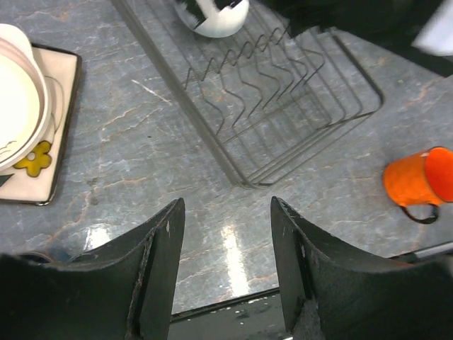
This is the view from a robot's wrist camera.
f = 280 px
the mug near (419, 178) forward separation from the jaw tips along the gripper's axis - 176 mm
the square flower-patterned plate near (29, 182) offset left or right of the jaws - 242 mm to the left
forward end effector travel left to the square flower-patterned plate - 121 mm
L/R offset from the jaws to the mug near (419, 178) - 289 mm to the right
